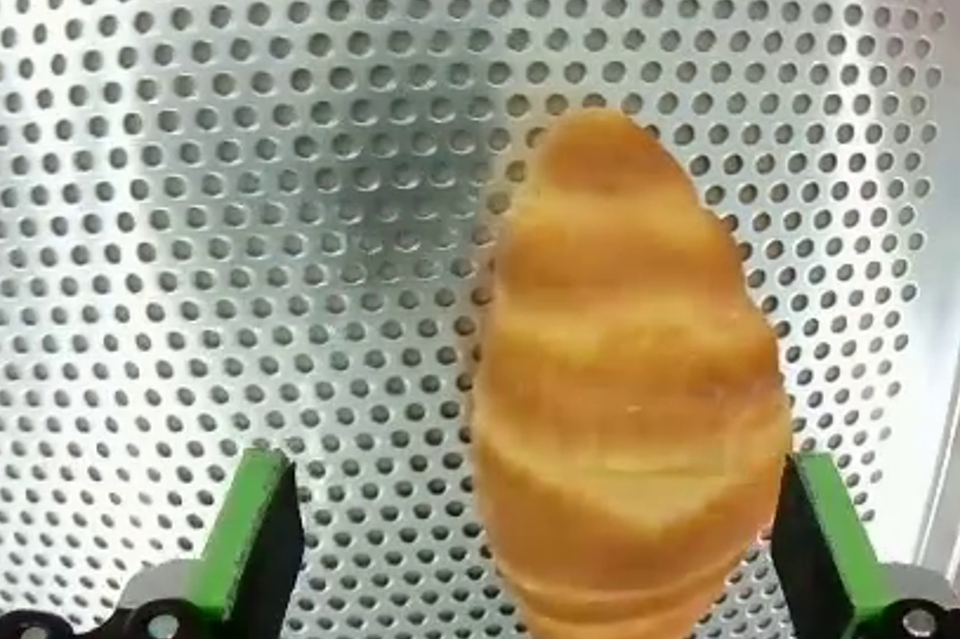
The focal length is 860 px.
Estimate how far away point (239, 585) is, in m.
0.102
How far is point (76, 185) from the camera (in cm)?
16.7
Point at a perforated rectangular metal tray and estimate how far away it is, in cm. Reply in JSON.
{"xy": [166, 107], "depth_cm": 16.6}
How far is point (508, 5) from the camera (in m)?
0.174
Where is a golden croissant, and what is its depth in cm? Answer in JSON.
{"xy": [633, 423], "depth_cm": 15.2}
